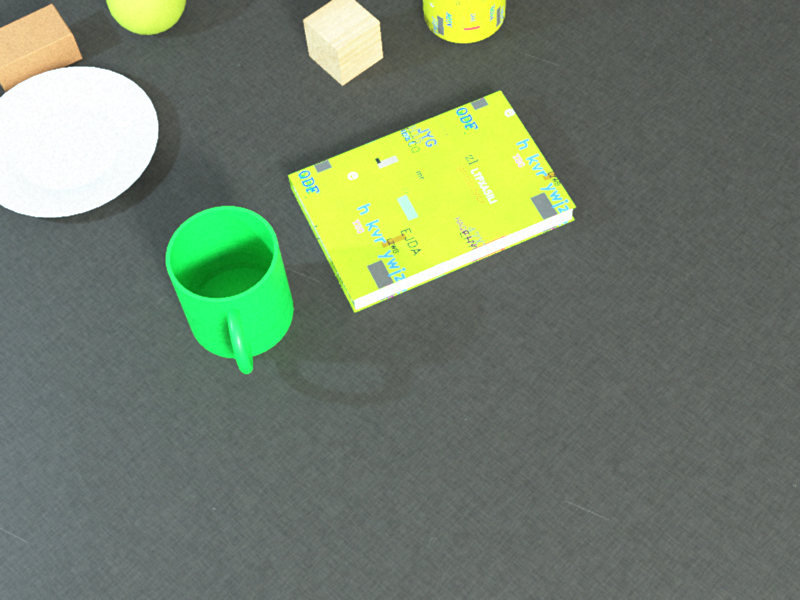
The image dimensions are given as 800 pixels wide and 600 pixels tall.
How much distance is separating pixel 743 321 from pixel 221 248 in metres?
0.431

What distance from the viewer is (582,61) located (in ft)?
3.906

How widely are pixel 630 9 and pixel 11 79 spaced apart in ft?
1.919

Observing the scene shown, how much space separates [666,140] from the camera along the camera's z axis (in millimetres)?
1140

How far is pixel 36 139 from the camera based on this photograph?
1175mm

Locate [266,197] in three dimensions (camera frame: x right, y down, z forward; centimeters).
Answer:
(-11.8, -9.0, 113.3)

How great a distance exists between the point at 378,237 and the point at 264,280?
0.137 metres

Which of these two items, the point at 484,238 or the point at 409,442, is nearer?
the point at 409,442

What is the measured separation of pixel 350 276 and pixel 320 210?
72 millimetres

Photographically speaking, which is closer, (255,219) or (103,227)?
(255,219)

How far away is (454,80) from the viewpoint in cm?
118.8

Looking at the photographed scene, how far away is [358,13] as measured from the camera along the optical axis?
117.0 cm

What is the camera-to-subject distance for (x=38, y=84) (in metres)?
1.196

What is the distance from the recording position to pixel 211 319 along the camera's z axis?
3.281ft

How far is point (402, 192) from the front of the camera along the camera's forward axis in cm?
110.3

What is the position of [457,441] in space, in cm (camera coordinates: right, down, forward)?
(4.5, 11.1, 100.6)
